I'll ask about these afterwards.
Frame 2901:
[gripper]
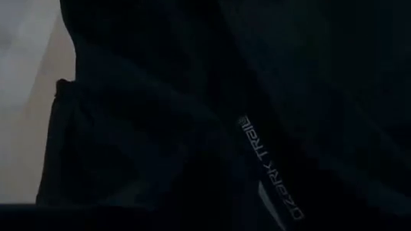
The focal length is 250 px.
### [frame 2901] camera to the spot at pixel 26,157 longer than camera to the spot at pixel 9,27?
No.

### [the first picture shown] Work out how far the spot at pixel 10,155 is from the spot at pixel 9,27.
159 millimetres.

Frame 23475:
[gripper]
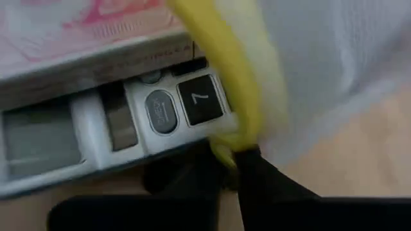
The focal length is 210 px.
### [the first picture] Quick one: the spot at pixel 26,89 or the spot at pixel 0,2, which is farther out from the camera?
The spot at pixel 0,2.

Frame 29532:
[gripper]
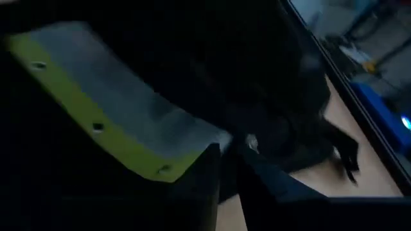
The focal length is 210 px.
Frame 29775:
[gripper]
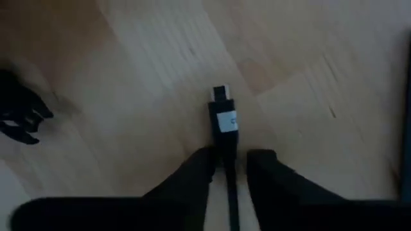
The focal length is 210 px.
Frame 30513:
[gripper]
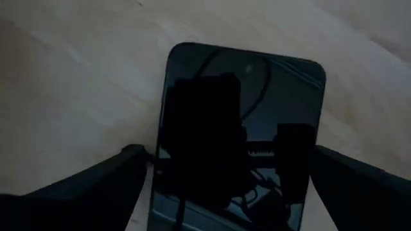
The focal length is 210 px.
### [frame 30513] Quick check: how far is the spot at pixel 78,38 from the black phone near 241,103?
82 millimetres.

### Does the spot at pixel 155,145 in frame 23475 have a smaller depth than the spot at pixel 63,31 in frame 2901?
Yes.

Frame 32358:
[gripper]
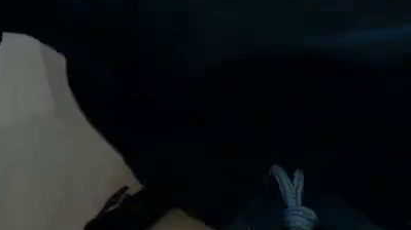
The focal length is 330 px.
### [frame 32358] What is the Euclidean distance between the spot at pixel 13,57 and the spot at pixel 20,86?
38 millimetres.

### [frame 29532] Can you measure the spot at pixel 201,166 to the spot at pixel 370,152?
450 millimetres.

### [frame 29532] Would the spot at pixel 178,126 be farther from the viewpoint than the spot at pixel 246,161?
Yes.

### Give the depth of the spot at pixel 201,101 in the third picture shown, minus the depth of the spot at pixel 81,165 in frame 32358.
-99 millimetres.

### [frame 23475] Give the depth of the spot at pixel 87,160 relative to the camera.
81 millimetres.

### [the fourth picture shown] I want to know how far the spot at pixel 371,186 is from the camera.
99 millimetres.

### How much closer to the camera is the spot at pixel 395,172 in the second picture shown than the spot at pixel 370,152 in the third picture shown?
253 millimetres.

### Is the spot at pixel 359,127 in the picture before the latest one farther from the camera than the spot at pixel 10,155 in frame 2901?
No.

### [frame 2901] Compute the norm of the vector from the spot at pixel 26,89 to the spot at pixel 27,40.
66 millimetres.

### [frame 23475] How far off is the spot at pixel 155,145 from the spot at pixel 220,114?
31 millimetres.

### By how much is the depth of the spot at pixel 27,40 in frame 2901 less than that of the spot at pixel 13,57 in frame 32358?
74 millimetres.

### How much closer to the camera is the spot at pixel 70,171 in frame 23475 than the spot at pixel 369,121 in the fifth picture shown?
25 millimetres.

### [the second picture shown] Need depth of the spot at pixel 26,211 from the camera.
93 millimetres.

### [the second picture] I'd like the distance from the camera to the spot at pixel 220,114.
94 millimetres.

